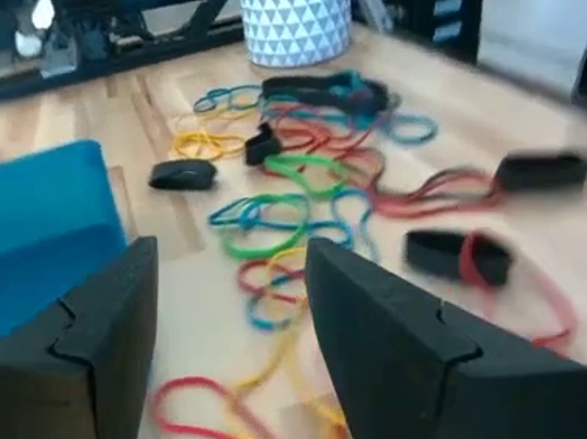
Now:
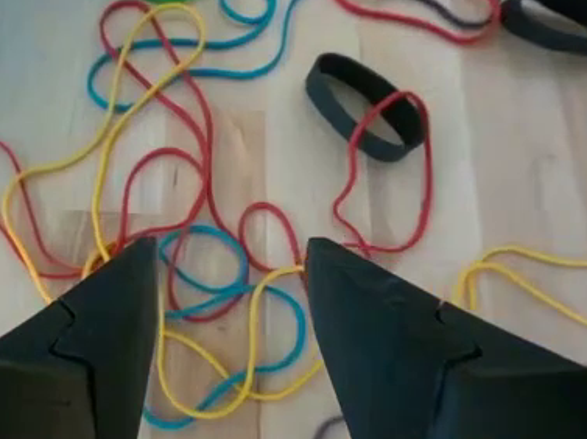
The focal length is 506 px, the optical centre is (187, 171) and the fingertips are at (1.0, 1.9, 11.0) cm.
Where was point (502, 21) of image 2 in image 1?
[502, 187]
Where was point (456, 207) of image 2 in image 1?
[578, 292]
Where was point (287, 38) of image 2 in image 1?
[371, 244]
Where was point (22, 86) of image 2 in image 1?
[199, 335]
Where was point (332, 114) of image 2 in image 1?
[439, 264]
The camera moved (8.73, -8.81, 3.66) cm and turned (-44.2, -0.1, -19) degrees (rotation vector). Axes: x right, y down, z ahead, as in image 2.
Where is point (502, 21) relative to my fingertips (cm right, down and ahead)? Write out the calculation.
Same point in image 1: (502, 187)
Lens distortion: small
With the camera's turn undone = (502, 187) rotated by (44.2, 0.1, 19) degrees = (623, -126)
Disparity in y = -126 - 21 = -147 px
Pixels from centre = -126 - 171 = -297 px
Depth = (focal length * move down - pixels from centre * move ahead) / disparity = (506 * (-8.81) - (-297) * 3.66) / (-147) = (-4457.86 - (-1087.02)) / (-147) = -3370.84 / (-147) = 22.9 cm
Right of the camera: about 14.4 cm
Down from the camera: about -6.9 cm
From the fingertips = (right, down, depth) - fingertips = (14.4, -6.9, 22.9) - (1.0, 1.9, 11.0) = (13.4, -8.8, 11.9) cm
Is that point where the fingertips would close? no
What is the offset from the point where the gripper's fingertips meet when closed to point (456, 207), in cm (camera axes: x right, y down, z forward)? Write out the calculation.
Same point in image 1: (578, 292)
Lens distortion: small
With the camera's turn undone = (578, 292) rotated by (44.2, 0.1, 19) degrees = (594, 17)
Disparity in y = 17 - 207 = -190 px
Pixels from centre = 17 - 171 = -154 px
Depth = (focal length * move down - pixels from centre * move ahead) / disparity = (506 * (-8.81) - (-154) * 3.66) / (-190) = (-4457.86 - (-563.64)) / (-190) = -3894.22 / (-190) = 20.5 cm
Right of the camera = (x - centre x) * depth / focal length = (456 - 187) * 20.5 / 506 = 10.9 cm
Down from the camera = (y - centre y) * depth / focal length = (207 - 171) * 20.5 / 506 = 1.5 cm
From the fingertips = (right, down, depth) - fingertips = (10.9, 1.5, 20.5) - (1.0, 1.9, 11.0) = (9.9, -0.4, 9.5) cm
Is that point where the fingertips would close? no
